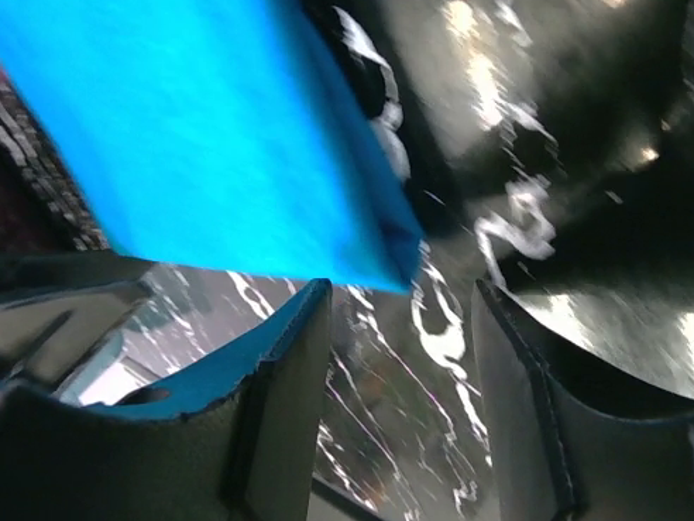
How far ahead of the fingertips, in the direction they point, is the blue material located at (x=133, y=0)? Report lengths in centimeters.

Estimated 7.1 cm.

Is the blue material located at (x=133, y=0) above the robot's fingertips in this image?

Yes.

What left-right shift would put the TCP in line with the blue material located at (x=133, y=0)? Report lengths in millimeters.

Close to 77 mm to the left.

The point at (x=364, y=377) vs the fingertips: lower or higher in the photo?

The point at (x=364, y=377) is lower in the photo.

